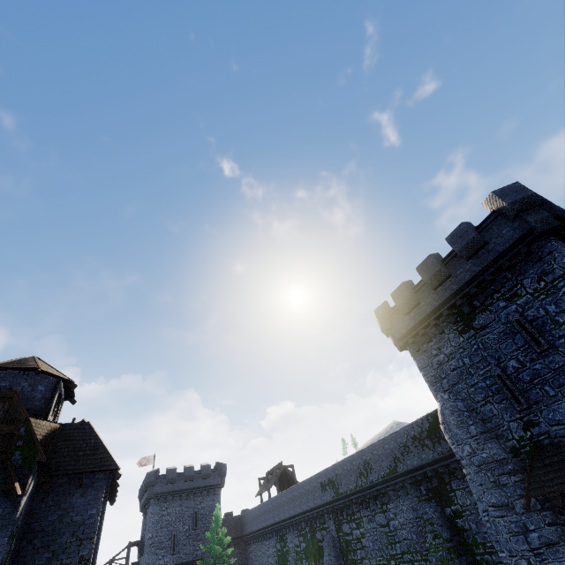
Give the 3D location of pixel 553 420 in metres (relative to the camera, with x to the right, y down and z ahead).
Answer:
(11.56, 5.88, 12.03)

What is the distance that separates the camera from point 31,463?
477 inches

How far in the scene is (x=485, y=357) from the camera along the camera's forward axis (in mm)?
14781

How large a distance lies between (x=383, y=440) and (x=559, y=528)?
12176 mm

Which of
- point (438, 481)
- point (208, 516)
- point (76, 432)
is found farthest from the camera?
point (208, 516)

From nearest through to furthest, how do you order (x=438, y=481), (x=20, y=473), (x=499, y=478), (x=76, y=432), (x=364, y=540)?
(x=20, y=473), (x=499, y=478), (x=76, y=432), (x=438, y=481), (x=364, y=540)

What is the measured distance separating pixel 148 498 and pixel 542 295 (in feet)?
165

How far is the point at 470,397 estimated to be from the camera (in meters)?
15.1

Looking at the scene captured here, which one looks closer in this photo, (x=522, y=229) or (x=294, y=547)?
(x=522, y=229)

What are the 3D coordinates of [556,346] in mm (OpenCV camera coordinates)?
(11970, 2795, 12336)

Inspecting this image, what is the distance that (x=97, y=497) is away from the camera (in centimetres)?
1444

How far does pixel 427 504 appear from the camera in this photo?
19.0 meters

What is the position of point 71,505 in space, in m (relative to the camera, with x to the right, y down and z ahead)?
(-10.34, 10.95, 13.88)

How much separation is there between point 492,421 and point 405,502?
37.8ft

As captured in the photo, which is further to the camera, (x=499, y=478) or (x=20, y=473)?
(x=499, y=478)

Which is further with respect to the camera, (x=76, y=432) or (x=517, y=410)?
(x=76, y=432)

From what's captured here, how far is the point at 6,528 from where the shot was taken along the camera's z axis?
1067cm

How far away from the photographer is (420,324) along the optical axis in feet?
59.2

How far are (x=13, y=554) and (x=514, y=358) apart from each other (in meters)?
24.2

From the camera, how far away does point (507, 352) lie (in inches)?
549

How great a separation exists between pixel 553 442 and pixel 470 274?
8166 millimetres

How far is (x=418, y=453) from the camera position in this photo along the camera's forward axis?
1997 cm

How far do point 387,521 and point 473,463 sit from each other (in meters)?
12.5
